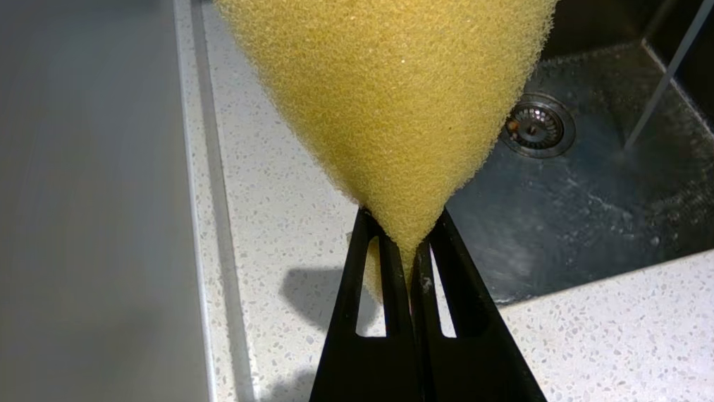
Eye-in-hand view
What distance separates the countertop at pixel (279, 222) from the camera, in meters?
approximately 0.365 meters

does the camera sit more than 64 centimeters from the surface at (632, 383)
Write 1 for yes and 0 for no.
0

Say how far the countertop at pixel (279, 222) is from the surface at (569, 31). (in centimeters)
approximately 58.3 centimeters

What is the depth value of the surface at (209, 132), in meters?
approximately 0.374 meters

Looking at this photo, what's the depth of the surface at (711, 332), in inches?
approximately 12.2 inches

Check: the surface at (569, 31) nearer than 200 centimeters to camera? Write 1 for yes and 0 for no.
1

